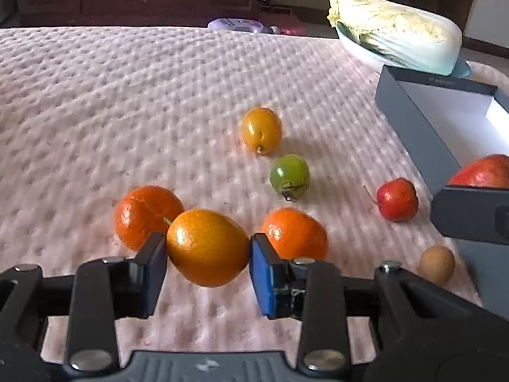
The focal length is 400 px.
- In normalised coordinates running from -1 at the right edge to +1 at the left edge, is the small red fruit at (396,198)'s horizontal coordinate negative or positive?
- negative
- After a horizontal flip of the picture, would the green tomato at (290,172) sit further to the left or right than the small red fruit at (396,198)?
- right
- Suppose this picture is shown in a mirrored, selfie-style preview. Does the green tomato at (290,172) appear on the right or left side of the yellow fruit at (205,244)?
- left
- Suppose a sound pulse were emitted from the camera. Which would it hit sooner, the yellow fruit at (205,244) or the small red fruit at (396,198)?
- the yellow fruit
